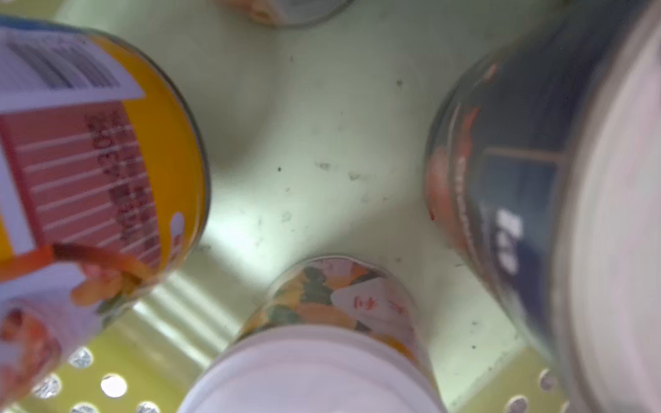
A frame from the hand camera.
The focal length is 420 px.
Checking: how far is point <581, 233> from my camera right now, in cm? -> 4.4 centimeters.
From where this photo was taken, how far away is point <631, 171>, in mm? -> 43 millimeters.
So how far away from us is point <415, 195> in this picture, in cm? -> 14.9 centimeters.
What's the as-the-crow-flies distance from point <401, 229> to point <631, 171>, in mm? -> 109 millimeters.
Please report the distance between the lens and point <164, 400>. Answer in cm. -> 15.3 centimeters.
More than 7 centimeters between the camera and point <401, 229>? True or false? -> True.
